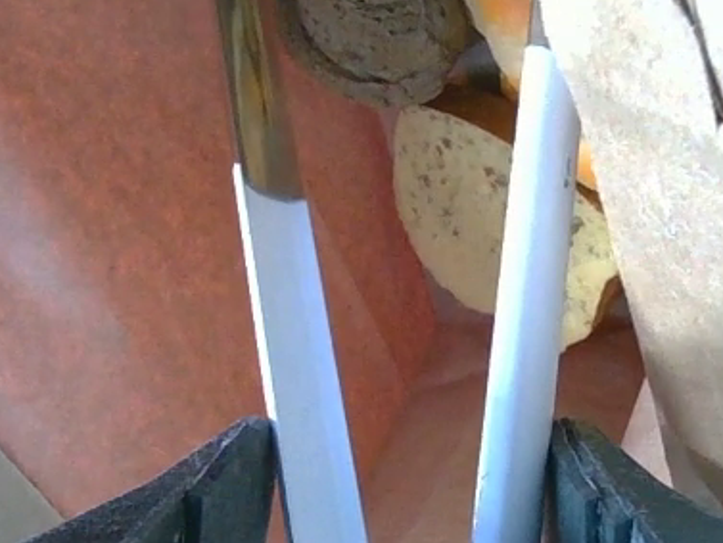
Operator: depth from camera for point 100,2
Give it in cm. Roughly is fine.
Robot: 23 cm
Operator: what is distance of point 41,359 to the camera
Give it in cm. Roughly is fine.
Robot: 23 cm
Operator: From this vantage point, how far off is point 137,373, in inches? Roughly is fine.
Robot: 10 in
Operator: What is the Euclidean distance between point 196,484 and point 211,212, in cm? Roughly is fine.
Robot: 16 cm
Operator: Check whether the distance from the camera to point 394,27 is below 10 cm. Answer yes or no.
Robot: No
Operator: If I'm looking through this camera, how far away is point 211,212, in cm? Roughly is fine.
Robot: 26 cm
